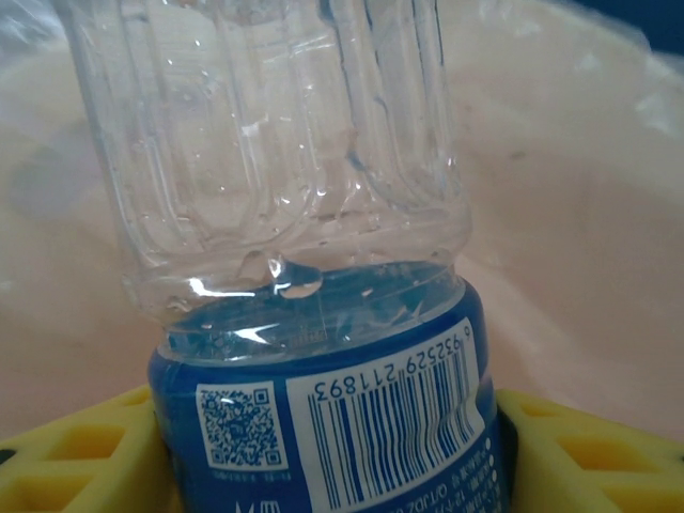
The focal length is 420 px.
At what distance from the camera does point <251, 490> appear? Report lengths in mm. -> Close to 61 millimeters.
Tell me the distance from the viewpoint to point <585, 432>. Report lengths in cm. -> Approximately 7.1 centimeters.
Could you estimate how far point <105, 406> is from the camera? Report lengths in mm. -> Roughly 78 millimeters from the viewpoint.
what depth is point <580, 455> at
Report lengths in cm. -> I'd say 6.9 centimeters.
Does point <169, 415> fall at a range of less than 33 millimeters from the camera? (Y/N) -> N
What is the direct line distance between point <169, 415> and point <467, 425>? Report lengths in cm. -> Somewhere around 4.9 centimeters.
